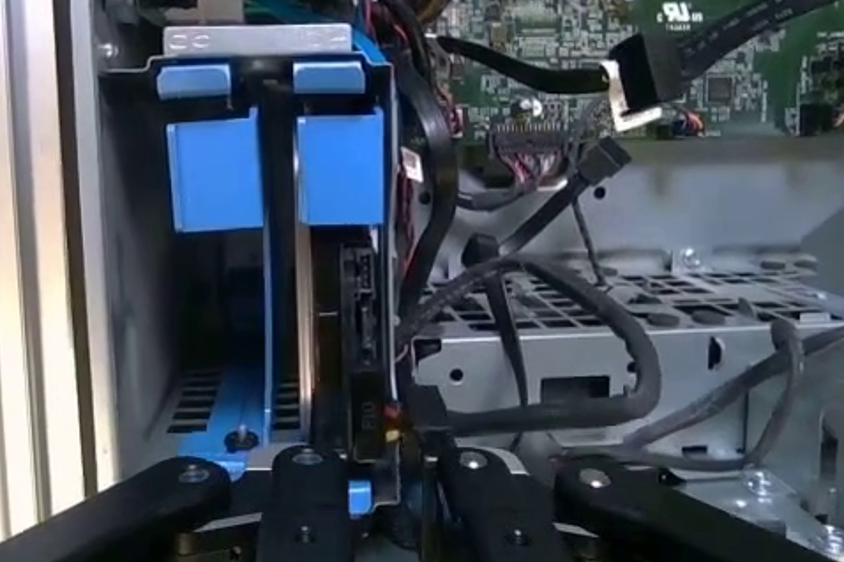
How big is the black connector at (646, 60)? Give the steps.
True span ≈ 1.3 cm
Edges: (637, 34), (660, 102)
Apparent span = √((660 - 637)² + (102 - 34)²) = 72 px
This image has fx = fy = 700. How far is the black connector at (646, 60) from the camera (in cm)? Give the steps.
Distance = focal length · true span / apparent span = 700 · 1.3 / 72 = 12.6 cm
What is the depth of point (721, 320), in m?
0.239
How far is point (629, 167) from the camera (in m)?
0.321
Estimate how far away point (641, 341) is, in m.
0.232
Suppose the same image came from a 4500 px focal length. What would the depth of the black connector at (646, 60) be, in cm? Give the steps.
Distance = focal length · true span / apparent span = 4500 · 1.3 / 72 = 81.2 cm
